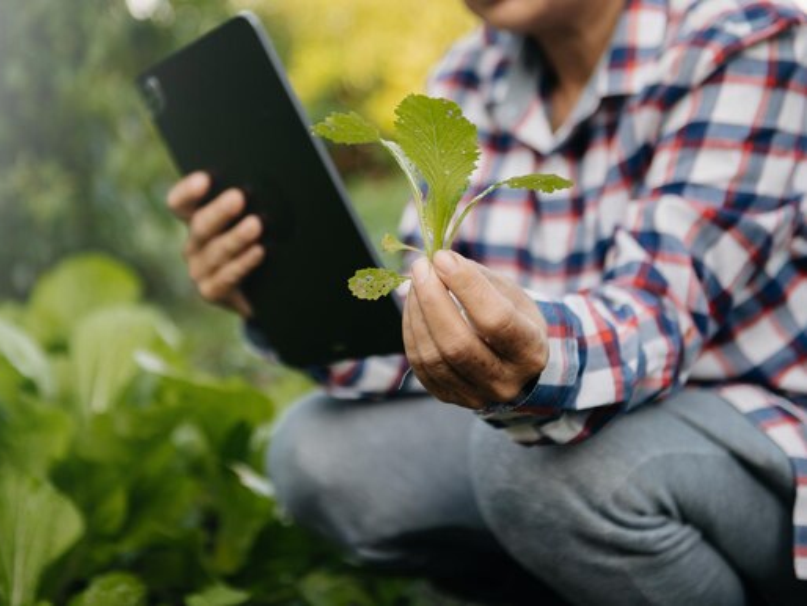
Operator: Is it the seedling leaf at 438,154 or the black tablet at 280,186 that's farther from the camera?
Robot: the black tablet
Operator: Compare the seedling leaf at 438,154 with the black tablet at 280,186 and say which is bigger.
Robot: the black tablet
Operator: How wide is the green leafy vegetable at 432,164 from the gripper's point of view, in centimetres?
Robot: 13.9 cm
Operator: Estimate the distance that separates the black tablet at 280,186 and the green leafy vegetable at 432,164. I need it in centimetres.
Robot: 31.9 cm
